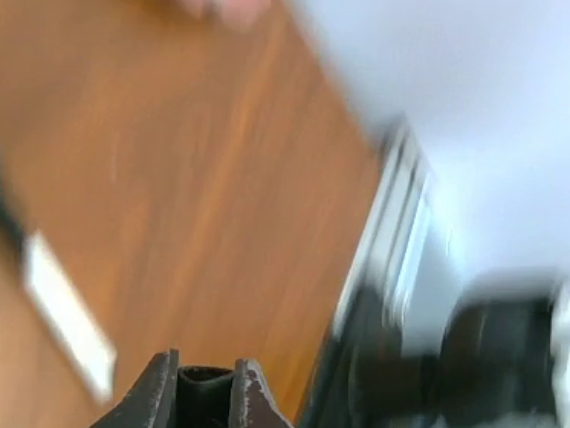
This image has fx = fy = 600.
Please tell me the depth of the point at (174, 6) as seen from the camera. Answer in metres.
0.37m
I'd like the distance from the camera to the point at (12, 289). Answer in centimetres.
23cm
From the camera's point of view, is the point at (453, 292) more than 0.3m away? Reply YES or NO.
YES
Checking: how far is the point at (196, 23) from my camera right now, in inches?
15in
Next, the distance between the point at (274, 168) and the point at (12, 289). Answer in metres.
0.22m
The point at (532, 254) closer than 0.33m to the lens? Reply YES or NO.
NO
